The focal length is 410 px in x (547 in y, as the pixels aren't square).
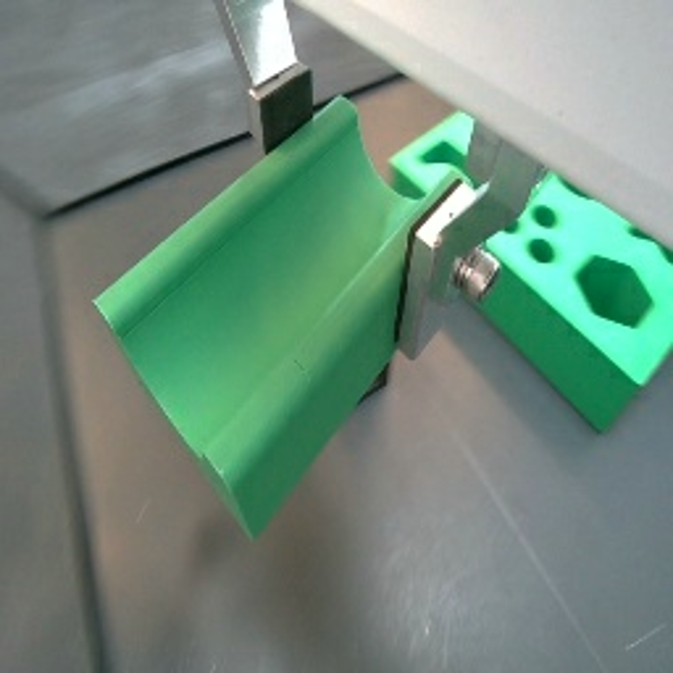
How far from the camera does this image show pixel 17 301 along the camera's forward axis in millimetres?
333

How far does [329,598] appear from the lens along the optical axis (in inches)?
9.74

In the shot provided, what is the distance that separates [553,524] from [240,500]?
238 mm

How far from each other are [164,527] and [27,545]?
0.244 ft

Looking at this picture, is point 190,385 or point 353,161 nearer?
point 190,385

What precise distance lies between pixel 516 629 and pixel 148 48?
1.657 ft

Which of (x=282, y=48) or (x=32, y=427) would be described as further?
(x=32, y=427)

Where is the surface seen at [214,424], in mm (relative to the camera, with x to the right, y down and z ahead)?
(-34, 20, 121)

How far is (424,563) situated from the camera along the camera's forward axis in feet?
0.838

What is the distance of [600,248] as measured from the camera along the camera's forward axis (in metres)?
0.309

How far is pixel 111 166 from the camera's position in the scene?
0.423 m

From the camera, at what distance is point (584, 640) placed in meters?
0.234

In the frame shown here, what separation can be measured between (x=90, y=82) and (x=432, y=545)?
0.454 metres

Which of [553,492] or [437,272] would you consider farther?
[553,492]

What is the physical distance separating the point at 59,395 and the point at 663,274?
45.8 centimetres

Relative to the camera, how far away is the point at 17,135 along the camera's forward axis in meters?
0.398

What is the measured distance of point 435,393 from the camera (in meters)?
0.312

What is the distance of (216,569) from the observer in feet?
0.840

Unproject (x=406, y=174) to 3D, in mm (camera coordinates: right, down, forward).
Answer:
(67, -106, 357)

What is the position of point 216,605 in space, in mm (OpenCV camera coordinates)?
(-68, 122, 247)

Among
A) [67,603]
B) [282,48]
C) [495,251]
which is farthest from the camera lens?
[495,251]

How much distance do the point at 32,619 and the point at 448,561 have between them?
237mm

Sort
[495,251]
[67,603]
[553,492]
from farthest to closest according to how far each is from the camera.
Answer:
[495,251]
[553,492]
[67,603]
